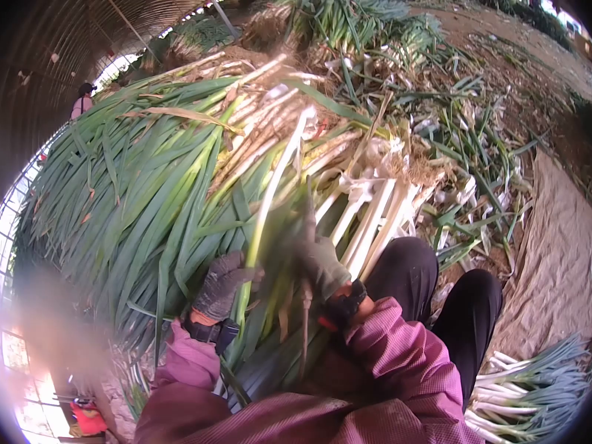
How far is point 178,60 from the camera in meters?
2.832

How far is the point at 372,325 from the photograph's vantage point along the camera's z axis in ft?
0.921

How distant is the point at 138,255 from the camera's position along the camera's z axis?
1.333 feet

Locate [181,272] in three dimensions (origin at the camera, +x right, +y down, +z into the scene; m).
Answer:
(-0.232, 0.104, 0.412)

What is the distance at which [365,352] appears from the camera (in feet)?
0.983

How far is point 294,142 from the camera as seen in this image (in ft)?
1.273

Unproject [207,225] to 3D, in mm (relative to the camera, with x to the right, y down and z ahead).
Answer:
(-190, 8, 463)

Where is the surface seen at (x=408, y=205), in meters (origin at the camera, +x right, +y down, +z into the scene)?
(0.239, -0.034, 0.440)

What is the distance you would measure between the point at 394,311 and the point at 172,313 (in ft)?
1.407

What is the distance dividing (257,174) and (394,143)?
1.136ft

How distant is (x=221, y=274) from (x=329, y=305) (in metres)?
0.179

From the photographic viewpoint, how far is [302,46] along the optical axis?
3.712 feet

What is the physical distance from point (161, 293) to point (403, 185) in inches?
22.13

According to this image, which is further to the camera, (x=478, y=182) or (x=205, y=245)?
(x=478, y=182)

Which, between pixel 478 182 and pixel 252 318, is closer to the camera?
pixel 252 318

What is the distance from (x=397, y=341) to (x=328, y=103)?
0.579 metres

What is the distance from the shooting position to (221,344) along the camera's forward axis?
35.7cm

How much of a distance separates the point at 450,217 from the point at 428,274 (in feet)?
1.537

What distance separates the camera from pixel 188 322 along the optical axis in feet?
1.060

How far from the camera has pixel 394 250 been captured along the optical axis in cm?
41.2
